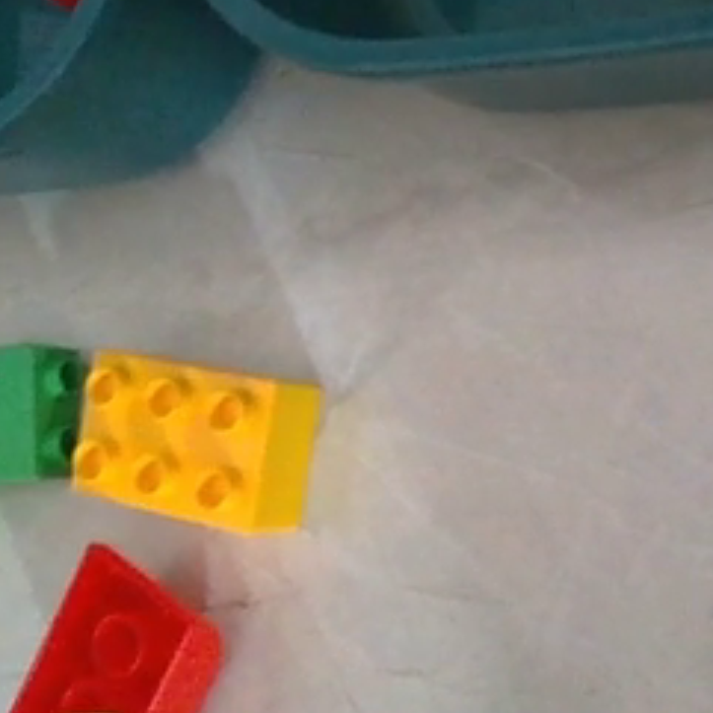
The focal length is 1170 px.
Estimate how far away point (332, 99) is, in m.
0.26
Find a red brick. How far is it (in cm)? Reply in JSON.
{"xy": [116, 658], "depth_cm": 24.1}
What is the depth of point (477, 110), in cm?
24.3
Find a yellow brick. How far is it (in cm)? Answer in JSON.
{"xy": [199, 442], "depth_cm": 23.9}
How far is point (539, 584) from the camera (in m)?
0.23
